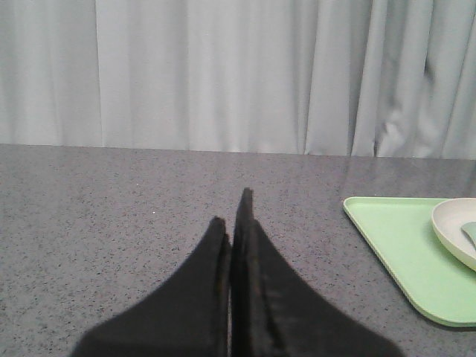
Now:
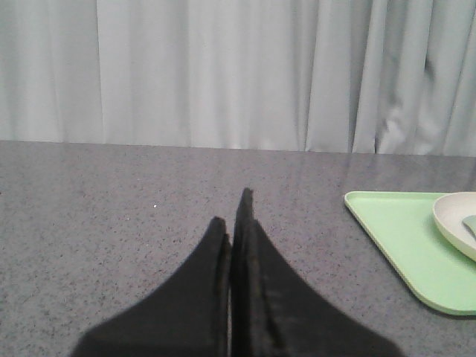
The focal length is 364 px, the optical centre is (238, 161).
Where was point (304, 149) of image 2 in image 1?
[303, 153]
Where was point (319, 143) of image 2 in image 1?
[318, 146]
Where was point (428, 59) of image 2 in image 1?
[427, 62]
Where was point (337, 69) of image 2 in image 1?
[336, 72]
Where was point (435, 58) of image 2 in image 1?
[435, 60]
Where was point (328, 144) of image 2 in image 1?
[327, 147]
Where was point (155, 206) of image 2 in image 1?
[154, 212]
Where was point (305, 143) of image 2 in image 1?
[304, 146]
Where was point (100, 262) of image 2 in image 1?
[99, 272]
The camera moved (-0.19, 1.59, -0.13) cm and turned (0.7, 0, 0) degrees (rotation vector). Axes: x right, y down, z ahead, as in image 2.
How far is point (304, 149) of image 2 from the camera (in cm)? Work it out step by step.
In image 1: (303, 153)
Lens distortion: small
Corrected for the turn = (303, 153) rotated by (-0.7, 0, 0) degrees = (303, 157)
Disparity in y = 157 - 149 = 8 px, too small to triangulate
Estimated depth: about 83.4 cm
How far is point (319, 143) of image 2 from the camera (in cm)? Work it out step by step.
In image 1: (318, 146)
Lens distortion: small
Corrected for the turn = (318, 146) rotated by (-0.7, 0, 0) degrees = (318, 150)
Disparity in y = 150 - 143 = 7 px, too small to triangulate
Estimated depth: about 82.7 cm
